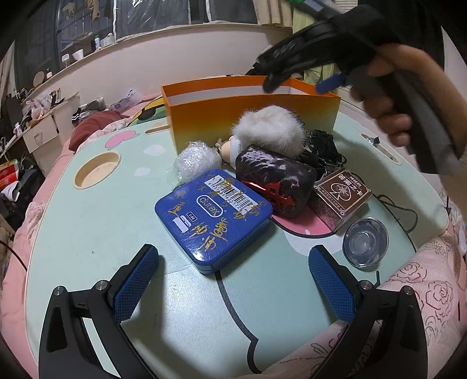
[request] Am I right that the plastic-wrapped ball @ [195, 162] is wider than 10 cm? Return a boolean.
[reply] False
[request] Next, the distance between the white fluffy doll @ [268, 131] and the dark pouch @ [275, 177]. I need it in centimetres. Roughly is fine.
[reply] 3 cm
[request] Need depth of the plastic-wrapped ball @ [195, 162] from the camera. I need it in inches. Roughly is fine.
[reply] 6 in
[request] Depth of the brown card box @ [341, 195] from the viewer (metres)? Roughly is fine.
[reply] 0.13 m
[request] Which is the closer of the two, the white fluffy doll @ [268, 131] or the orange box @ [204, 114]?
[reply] The white fluffy doll
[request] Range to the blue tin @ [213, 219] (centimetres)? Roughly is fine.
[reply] 11 cm
